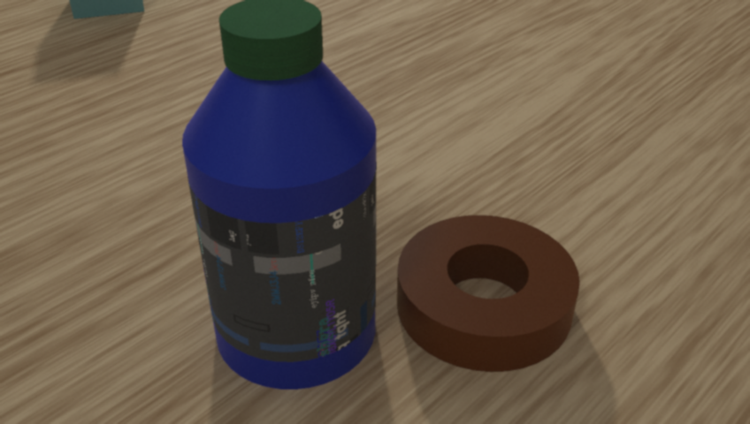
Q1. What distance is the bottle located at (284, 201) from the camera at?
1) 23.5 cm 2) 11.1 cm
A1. 1

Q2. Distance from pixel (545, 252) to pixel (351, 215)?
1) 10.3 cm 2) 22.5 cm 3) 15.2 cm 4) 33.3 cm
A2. 1

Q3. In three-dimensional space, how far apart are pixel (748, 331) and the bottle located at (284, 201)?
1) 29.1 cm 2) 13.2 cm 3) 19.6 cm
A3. 3

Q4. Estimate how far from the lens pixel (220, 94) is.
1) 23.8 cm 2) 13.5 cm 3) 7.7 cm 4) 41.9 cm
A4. 1

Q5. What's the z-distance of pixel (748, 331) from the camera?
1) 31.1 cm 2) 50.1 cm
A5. 1

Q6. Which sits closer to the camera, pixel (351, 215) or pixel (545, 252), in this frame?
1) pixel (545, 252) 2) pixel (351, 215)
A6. 2

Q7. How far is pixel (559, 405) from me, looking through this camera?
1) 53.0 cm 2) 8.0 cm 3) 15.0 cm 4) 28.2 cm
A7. 4

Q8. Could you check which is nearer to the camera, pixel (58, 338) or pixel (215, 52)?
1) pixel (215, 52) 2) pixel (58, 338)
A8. 2

